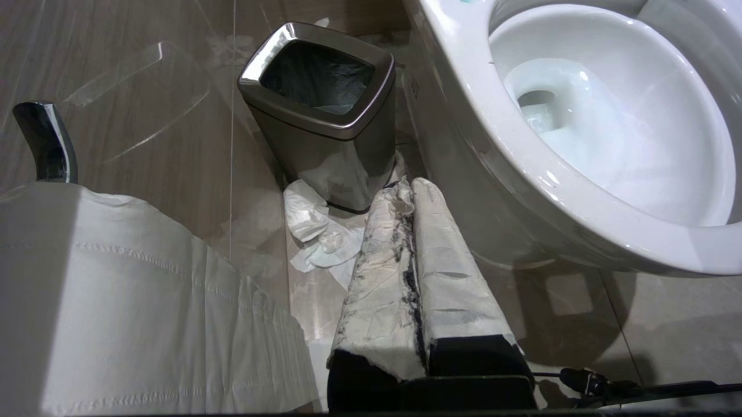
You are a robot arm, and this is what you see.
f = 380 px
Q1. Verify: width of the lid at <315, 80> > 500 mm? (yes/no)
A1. no

